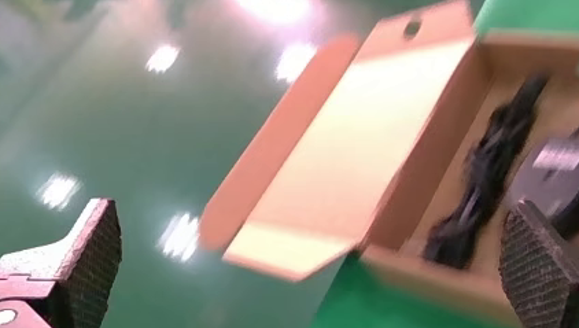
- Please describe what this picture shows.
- The picture shows a blurry view of an open cardboard box containing a black cable-like bundle and a grey item, beside a shiny dark green surface with bright reflections, with gripper fingers visible at the lower edges.
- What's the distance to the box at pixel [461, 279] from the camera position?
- 42.6 cm
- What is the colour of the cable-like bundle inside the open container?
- The bundle is black.
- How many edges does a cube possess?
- Twelve edges.
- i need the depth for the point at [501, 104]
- 53.4 cm
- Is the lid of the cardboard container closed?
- No, the lid is open.
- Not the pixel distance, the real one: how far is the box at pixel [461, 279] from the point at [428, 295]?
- 5.5 cm
